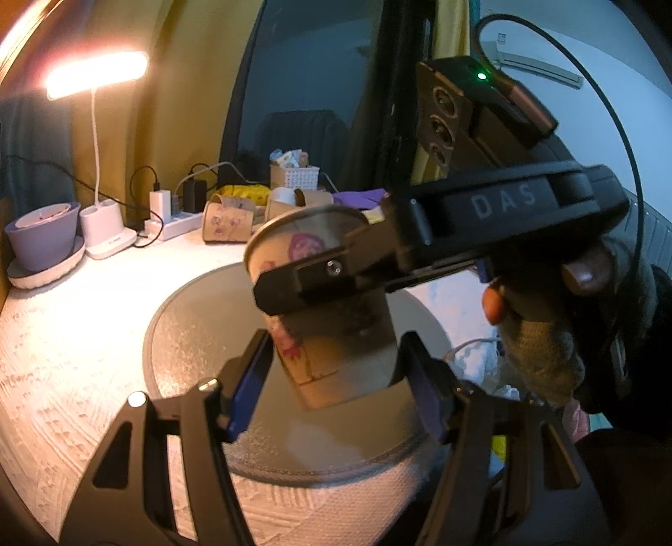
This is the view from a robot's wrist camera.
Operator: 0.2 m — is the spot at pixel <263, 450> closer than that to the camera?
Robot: yes
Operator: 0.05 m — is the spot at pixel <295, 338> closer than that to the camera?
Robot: no
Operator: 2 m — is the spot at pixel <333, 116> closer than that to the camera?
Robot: yes
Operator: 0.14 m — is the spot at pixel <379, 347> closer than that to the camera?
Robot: yes
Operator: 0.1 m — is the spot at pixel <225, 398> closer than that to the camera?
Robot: yes
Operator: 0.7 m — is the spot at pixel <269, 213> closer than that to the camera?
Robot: yes
